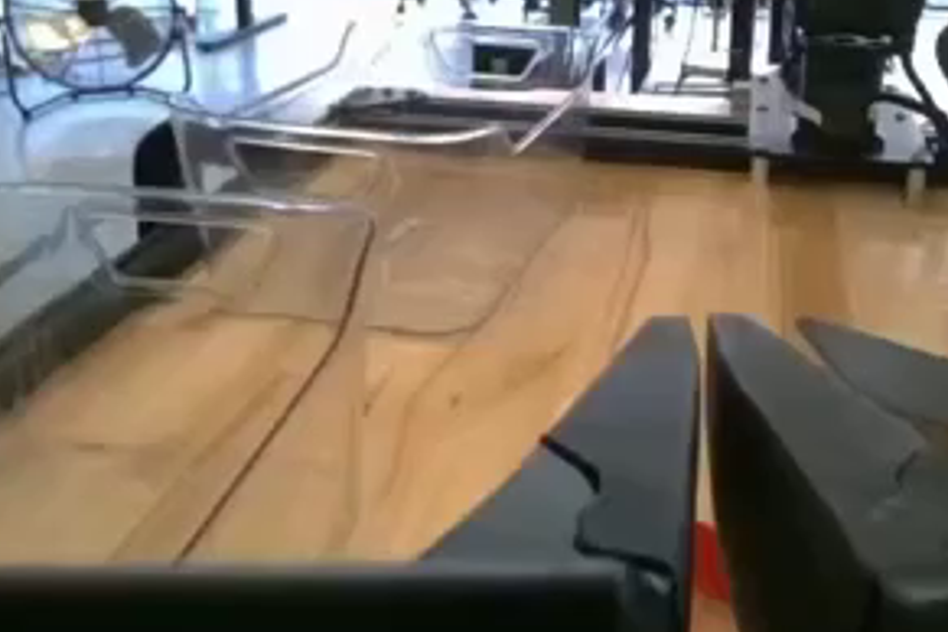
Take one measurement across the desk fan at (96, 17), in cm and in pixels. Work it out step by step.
Actual span: about 64.6 cm
Edges: (6, 32), (176, 4)
Apparent span = sqrt((176 - 6)^2 + (32 - 4)^2) = 172 px
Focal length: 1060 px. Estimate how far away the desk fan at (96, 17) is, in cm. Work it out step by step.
Distance from the camera = focal length * actual span / apparent span = 1060 * 64.6 / 172 = 398.1 cm
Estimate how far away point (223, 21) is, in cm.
455.8
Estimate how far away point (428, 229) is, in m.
0.649
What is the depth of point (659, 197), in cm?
71.0
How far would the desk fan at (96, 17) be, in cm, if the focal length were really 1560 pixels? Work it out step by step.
Distance from the camera = focal length * actual span / apparent span = 1560 * 64.6 / 172 = 585.9 cm
